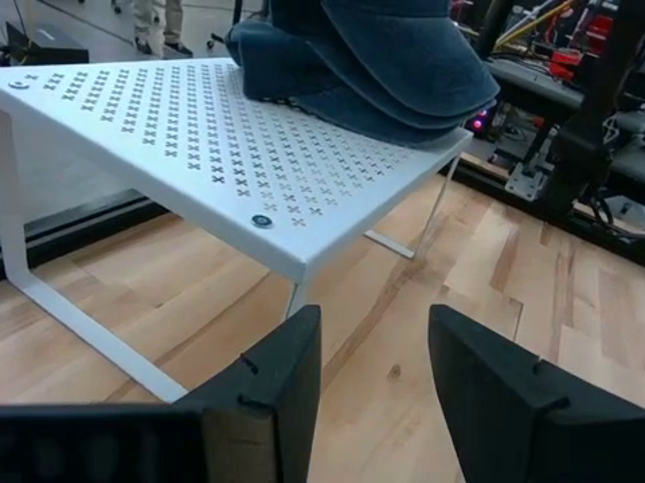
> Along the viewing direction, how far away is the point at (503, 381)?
6.6 cm
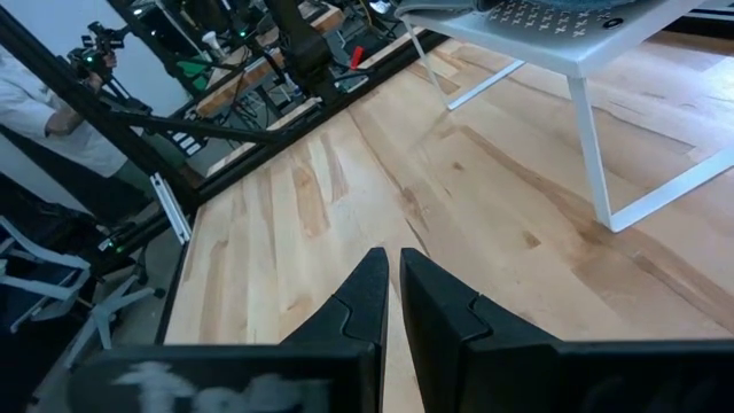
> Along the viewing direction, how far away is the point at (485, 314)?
6.7 cm
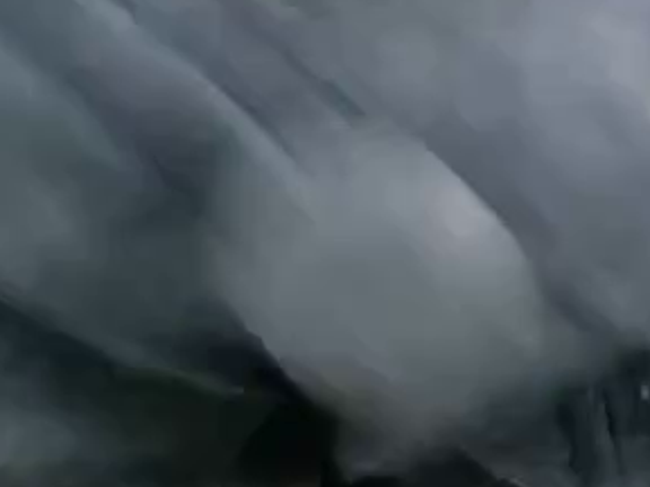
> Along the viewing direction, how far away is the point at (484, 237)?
9.6 cm
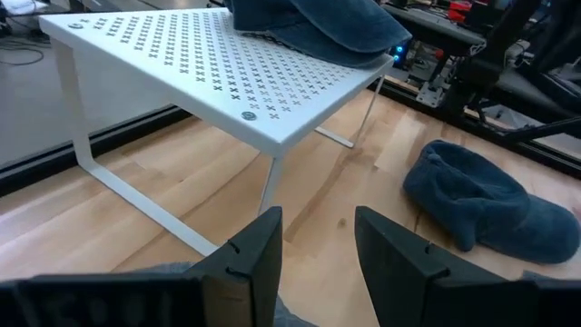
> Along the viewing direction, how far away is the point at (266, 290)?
7.5 cm
